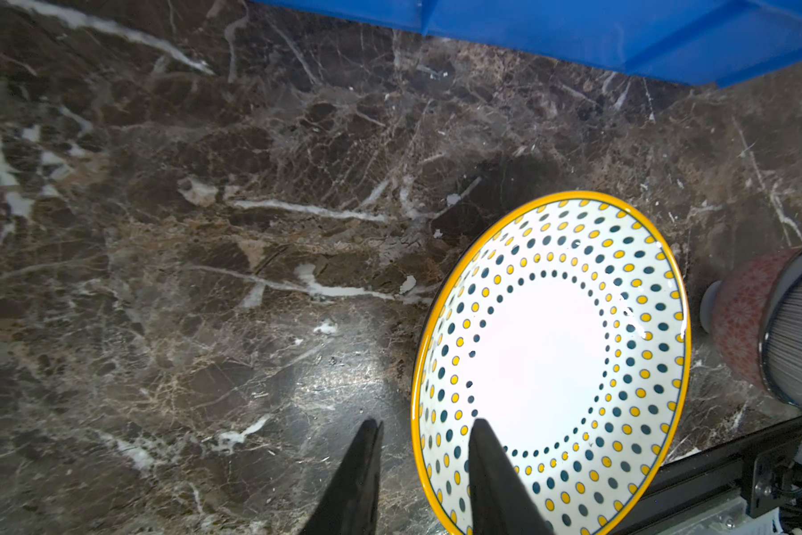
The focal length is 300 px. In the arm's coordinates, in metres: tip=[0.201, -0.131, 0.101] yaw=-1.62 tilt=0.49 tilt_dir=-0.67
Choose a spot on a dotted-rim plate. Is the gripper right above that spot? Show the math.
Dotted-rim plate: at (554, 348)
Where the gripper would land: (374, 344)
Gap right in the image ≈ 0.121 m
Gap up in the image ≈ -0.010 m
Image right, in the arm's axes = (cos(yaw), sin(yaw)) = (cos(-1.62), sin(-1.62)) = (-0.049, -0.999)
Image up, in the arm's axes = (-sin(yaw), cos(yaw)) = (0.999, -0.049)
Move = gap right × image right + gap up × image up = 0.121 × (-0.049, -0.999) + (-0.010) × (0.999, -0.049) = (-0.016, -0.120) m
Target = tip + move = (0.201, -0.131) + (-0.016, -0.120) = (0.185, -0.251) m
Distance to move = √((-0.016)² + (-0.120)²) = 0.121 m
Lined up (within 0.02 m)? 0.121 ≥ 0.02, so no
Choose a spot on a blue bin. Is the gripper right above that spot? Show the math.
Blue bin: at (696, 41)
Where the gripper would land: (374, 344)
Gap right in the image ≈ 0.183 m
Gap up in the image ≈ 0.167 m
Image right, in the arm's axes = (cos(yaw), sin(yaw)) = (cos(-1.62), sin(-1.62)) = (-0.049, -0.999)
Image up, in the arm's axes = (-sin(yaw), cos(yaw)) = (0.999, -0.049)
Move = gap right × image right + gap up × image up = 0.183 × (-0.049, -0.999) + 0.167 × (0.999, -0.049) = (0.158, -0.191) m
Target = tip + move = (0.201, -0.131) + (0.158, -0.191) = (0.359, -0.322) m
Distance to move = √(0.158² + (-0.191)²) = 0.248 m
Lined up (within 0.02 m)? 0.248 ≥ 0.02, so no
